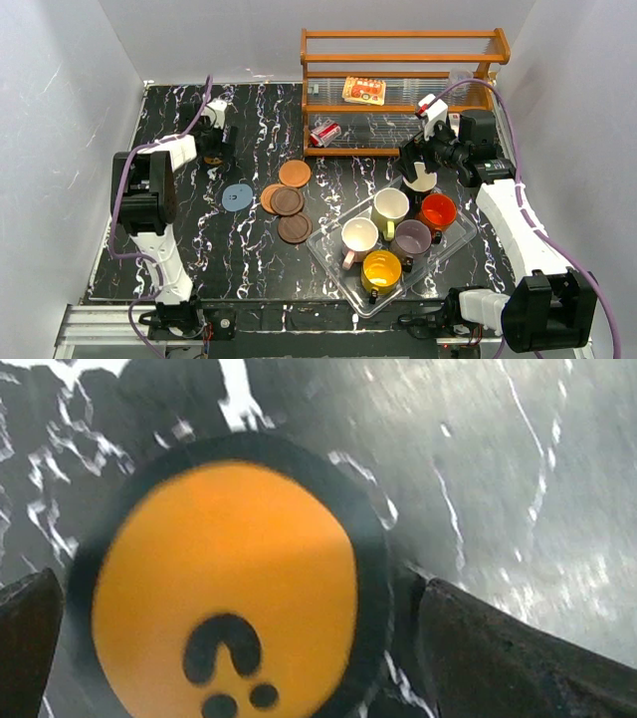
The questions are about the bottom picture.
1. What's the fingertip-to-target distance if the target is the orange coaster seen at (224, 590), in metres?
0.007 m
